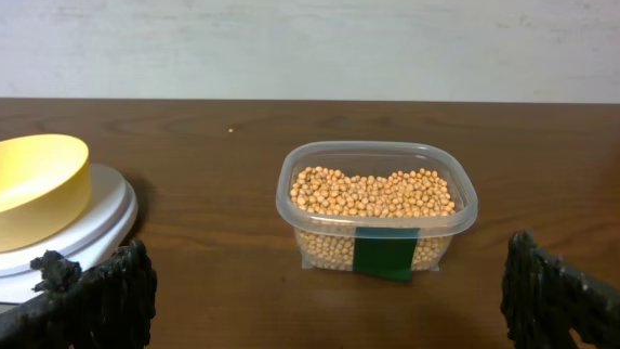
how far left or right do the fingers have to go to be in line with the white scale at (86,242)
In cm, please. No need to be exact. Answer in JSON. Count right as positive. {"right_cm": -19}
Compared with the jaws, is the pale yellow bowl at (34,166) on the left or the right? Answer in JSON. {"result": "left"}
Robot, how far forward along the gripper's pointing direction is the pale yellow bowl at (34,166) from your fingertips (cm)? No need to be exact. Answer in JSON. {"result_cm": 22}
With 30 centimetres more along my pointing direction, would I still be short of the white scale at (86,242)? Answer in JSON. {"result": false}
